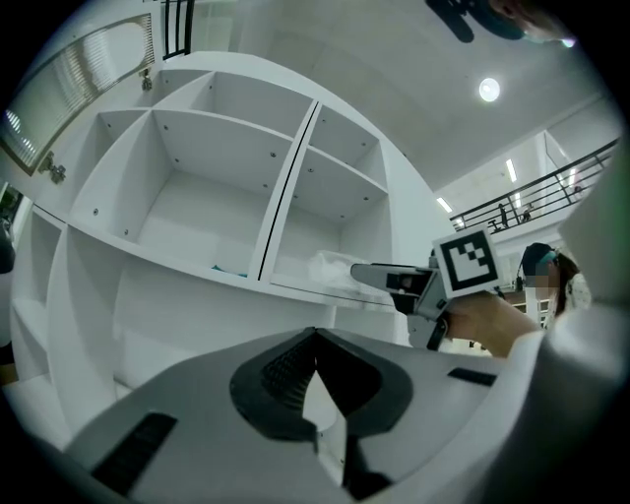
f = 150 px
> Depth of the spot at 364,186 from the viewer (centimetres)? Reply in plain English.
From the viewpoint of this photo, the spot at 364,186 is 38.1 cm away.
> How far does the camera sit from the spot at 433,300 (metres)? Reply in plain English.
In this image, the depth of the spot at 433,300 is roughly 0.134 m.
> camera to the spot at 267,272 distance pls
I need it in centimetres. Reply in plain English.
The spot at 267,272 is at a depth of 20.7 cm.
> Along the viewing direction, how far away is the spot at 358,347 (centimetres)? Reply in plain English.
From the viewpoint of this photo, the spot at 358,347 is 7.4 cm away.
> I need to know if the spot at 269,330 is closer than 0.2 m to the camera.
No
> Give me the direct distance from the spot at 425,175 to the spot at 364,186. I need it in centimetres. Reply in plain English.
Straight-line distance, the spot at 425,175 to the spot at 364,186: 501.0 cm.
